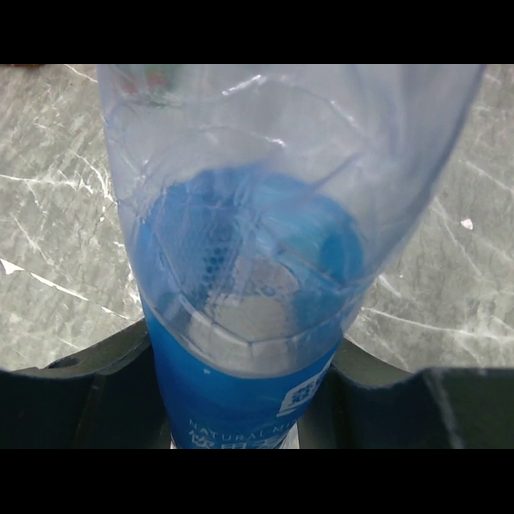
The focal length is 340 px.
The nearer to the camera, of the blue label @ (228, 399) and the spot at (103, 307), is the blue label @ (228, 399).
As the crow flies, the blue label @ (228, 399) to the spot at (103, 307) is 23.0 cm.
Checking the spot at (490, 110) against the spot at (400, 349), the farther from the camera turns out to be the spot at (490, 110).
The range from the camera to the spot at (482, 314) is 24.1 cm.
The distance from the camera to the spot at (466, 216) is 26.8 cm.
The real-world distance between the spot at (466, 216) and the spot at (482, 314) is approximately 7.7 cm.
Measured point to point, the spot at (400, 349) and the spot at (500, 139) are 20.2 cm apart.
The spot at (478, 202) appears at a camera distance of 27.1 cm.
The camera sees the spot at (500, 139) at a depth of 28.9 cm.
